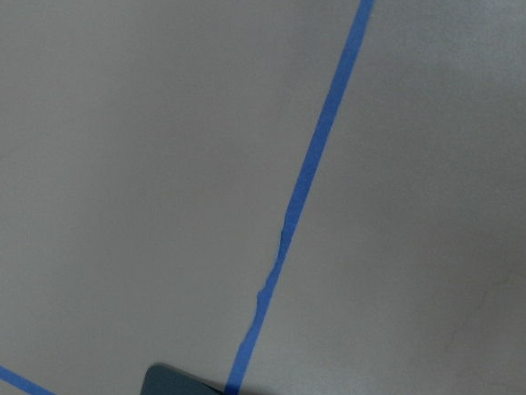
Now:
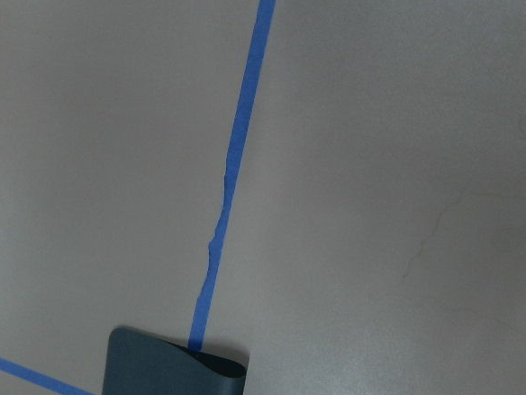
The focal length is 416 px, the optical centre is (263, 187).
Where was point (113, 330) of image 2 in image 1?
[151, 367]
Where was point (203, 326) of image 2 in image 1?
[242, 372]
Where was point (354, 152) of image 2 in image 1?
[410, 223]
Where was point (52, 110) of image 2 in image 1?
[119, 147]
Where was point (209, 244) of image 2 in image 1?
[258, 294]
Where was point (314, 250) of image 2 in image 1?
[362, 311]
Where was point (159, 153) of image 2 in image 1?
[220, 201]
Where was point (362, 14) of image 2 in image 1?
[430, 98]
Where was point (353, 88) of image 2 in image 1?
[414, 164]
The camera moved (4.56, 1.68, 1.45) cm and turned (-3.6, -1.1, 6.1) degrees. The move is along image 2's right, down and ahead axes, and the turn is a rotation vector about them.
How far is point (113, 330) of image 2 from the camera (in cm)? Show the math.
In image 1: (151, 367)
Lens distortion: small
Without the rotation = (151, 367) rotated by (3.6, 1.1, -6.1) degrees = (180, 346)
Shift in x = 180 - 113 = 67 px
Pixels from centre = 180 - 263 = -83 px
Depth = (focal length × move right - pixels from centre × move ahead) / shift = (416 × 4.56 - (-83) × 1.45) / 67 = (1896.96 - (-120.35)) / 67 = 2017.31 / 67 = 30.1 cm
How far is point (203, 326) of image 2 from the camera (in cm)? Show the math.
In image 1: (242, 372)
Lens distortion: small
Without the rotation = (242, 372) rotated by (3.6, 1.1, -6.1) degrees = (268, 342)
Shift in x = 268 - 203 = 65 px
Pixels from centre = 268 - 263 = 5 px
Depth = (focal length × move right - pixels from centre × move ahead) / shift = (416 × 4.56 - 5 × 1.45) / 65 = (1896.96 - 7.25) / 65 = 1889.71 / 65 = 29.1 cm
